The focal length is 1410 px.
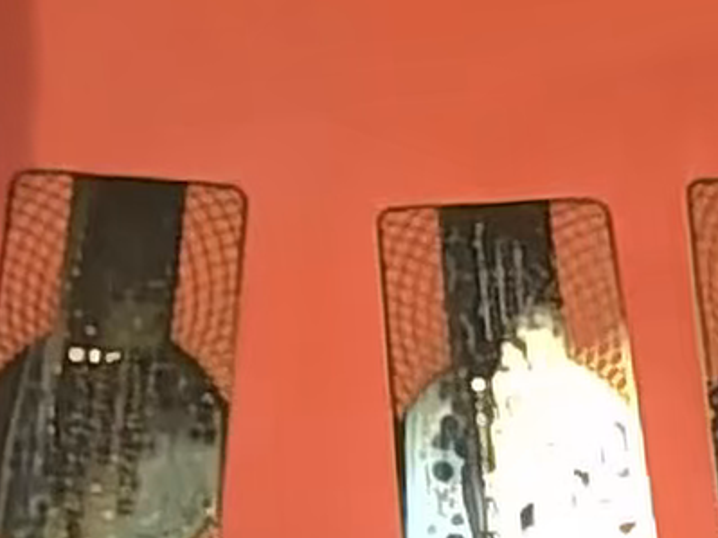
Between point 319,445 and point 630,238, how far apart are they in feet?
0.26

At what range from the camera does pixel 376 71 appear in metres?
0.31

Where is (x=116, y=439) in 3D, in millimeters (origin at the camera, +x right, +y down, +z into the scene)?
(-47, 33, 272)

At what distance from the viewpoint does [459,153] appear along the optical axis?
298 millimetres

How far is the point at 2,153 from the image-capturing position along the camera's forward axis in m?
0.29

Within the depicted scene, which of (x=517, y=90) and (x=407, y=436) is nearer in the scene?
(x=407, y=436)

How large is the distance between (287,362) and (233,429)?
17mm

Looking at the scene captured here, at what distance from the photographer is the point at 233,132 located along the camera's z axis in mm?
297

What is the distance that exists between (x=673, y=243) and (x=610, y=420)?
40 mm

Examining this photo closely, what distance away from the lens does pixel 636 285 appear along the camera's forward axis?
0.29 metres

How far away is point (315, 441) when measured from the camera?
0.900ft

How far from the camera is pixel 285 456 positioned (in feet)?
0.90

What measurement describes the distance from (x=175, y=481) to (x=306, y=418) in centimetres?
2.8

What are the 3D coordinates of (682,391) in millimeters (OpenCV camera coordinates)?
(65, 24, 285)

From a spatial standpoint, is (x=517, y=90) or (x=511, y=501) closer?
(x=511, y=501)

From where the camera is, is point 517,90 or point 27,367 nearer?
point 27,367

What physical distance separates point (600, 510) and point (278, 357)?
0.227ft

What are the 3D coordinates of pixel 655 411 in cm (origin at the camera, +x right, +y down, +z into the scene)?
(5.9, 2.8, 28.3)

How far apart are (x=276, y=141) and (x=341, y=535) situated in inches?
3.30

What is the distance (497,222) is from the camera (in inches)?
11.55

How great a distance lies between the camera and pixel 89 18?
0.996 ft
